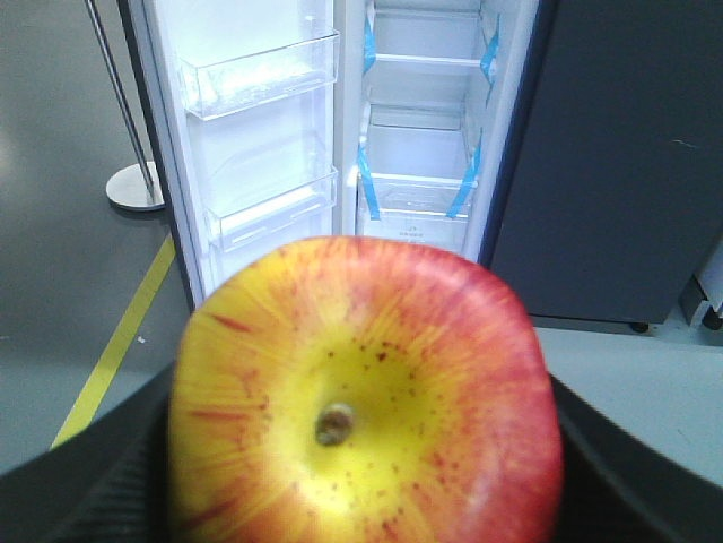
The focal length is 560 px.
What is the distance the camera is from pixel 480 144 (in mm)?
1384

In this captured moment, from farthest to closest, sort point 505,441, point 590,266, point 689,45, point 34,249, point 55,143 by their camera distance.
point 55,143 → point 34,249 → point 590,266 → point 689,45 → point 505,441

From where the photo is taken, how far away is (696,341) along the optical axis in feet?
4.885

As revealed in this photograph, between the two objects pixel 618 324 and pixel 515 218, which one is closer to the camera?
pixel 515 218

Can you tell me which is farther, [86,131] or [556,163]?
[86,131]

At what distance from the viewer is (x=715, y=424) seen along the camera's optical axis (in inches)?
50.88

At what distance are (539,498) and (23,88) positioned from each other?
9.853ft

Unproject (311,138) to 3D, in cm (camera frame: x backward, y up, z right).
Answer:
(-113.8, 23.8, -9.9)

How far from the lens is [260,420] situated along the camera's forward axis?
0.084 meters

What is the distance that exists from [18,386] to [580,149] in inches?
54.07

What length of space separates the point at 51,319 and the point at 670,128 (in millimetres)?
1537

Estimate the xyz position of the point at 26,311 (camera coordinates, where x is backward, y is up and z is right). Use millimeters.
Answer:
(-1503, -151, -889)

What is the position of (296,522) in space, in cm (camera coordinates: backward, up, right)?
(-7.8, -3.7, -0.9)

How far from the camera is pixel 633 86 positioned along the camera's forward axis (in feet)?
3.522

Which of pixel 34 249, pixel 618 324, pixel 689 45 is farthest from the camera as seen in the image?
pixel 34 249

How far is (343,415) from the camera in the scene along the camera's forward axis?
0.088 metres

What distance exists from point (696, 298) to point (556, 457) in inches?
66.28

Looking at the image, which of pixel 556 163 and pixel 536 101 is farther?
pixel 556 163

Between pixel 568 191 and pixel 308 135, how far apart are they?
583mm

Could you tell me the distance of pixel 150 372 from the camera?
1.353m

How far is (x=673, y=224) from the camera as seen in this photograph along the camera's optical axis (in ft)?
4.141

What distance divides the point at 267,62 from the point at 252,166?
0.774 feet

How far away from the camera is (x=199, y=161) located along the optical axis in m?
0.985
